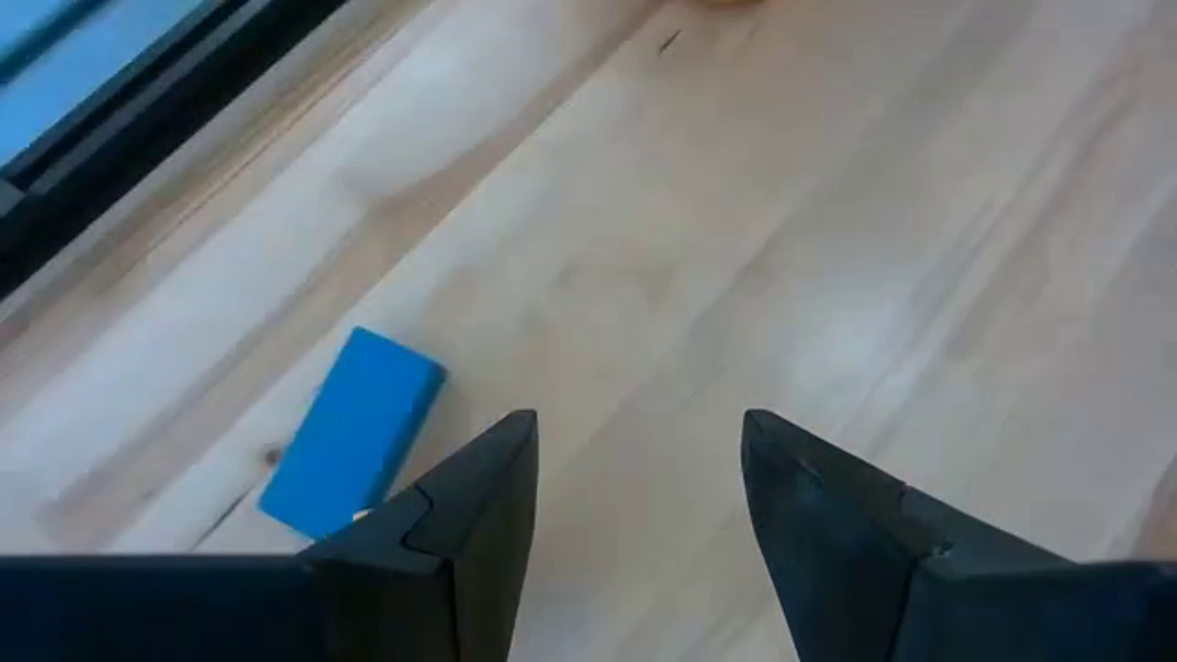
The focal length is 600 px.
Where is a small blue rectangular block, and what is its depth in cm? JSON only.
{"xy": [354, 427], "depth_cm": 17.7}
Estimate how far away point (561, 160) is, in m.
0.211
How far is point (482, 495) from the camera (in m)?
0.071
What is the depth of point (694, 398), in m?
0.190
